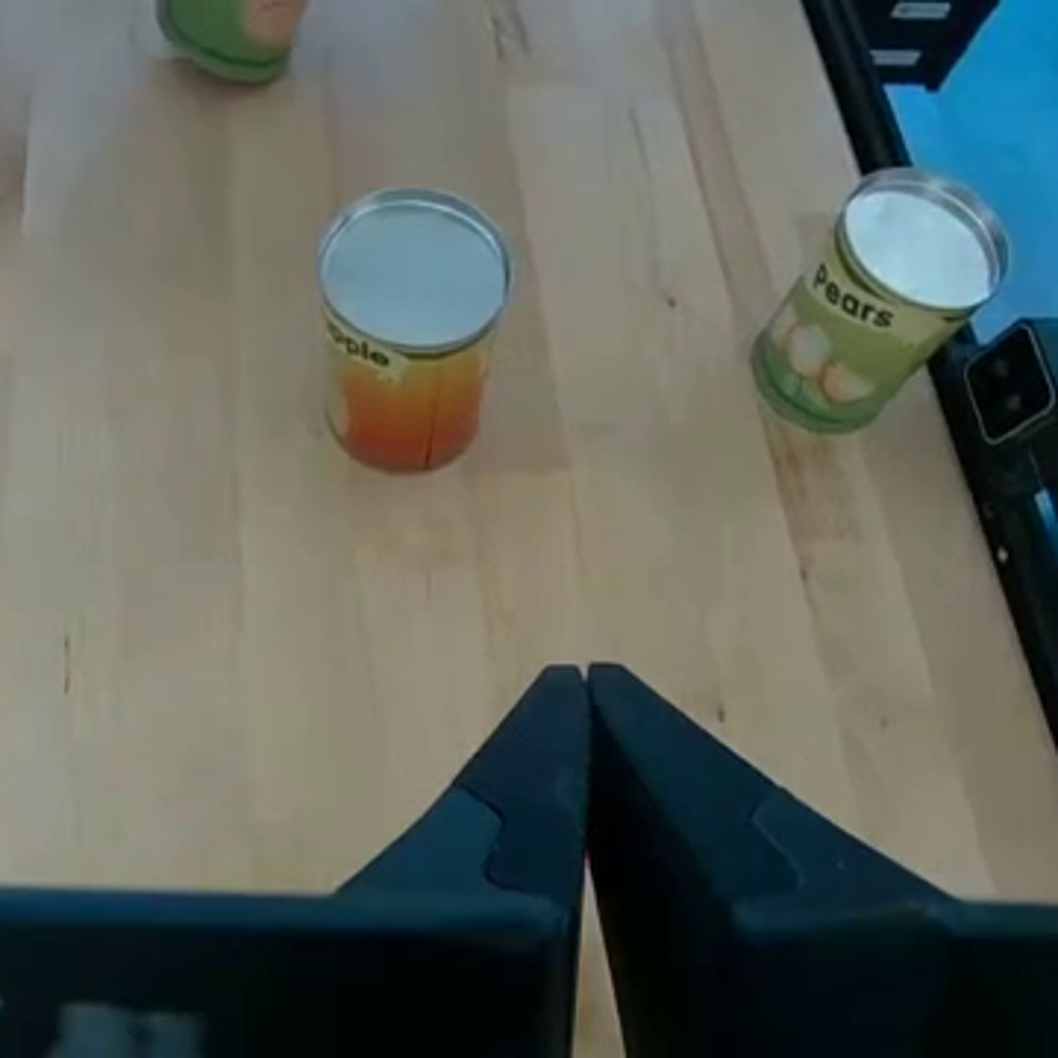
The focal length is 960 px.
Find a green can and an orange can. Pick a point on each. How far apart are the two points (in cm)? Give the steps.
Green can: pixel (906, 274), depth ≈ 35.9 cm
Orange can: pixel (409, 260), depth ≈ 33.4 cm
Difference in the image plane ≈ 18.6 cm
Depth difference = 35.9 - 33.4 = 2.5 cm
Distance = √(difference in the image plane² + depth difference²) = √(18.6² + 2.5²) = 18.8 cm
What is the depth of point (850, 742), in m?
0.388
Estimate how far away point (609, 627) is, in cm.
39.3
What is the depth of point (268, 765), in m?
0.356
